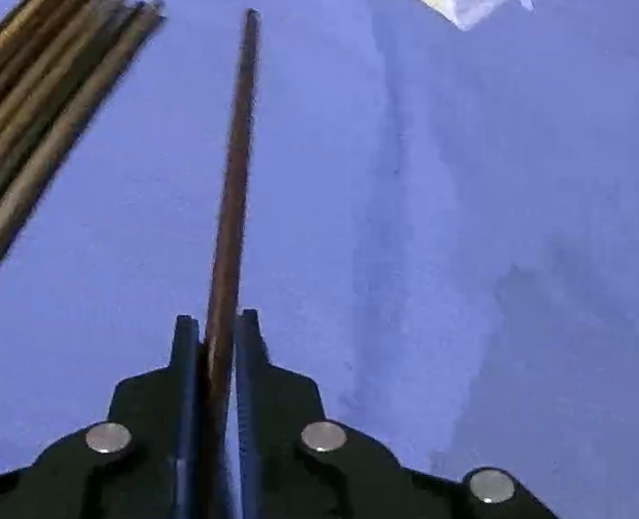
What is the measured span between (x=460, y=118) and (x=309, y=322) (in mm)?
92

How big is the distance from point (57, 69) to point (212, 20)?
0.062 metres

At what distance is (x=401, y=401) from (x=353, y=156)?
75 millimetres

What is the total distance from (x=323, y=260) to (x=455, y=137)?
67 mm

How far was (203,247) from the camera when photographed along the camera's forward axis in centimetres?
14.2

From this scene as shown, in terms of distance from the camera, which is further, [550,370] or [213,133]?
[213,133]

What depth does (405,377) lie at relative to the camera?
132 mm

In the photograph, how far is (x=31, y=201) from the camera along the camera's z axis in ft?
0.458

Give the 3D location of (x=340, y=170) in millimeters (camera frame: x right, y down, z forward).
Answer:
(7, -26, 161)

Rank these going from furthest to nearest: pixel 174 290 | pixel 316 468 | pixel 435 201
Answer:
pixel 435 201, pixel 174 290, pixel 316 468

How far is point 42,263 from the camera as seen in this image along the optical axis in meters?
0.132

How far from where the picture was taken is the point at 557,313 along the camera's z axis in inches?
5.83

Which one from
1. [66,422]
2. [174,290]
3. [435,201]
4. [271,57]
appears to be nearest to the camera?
[66,422]

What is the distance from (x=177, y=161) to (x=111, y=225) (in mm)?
28

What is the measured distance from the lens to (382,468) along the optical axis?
2.93 inches

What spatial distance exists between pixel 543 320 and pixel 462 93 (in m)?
0.087

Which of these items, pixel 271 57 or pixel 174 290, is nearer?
pixel 174 290

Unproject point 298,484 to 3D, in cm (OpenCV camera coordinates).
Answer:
(-0.2, 3.2, 7.3)

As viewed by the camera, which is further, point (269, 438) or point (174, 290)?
point (174, 290)

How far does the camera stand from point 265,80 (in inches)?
6.90

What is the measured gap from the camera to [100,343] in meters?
0.124

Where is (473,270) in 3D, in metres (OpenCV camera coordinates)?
(0.044, 0.004, 0.150)

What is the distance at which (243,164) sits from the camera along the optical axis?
15.7 centimetres
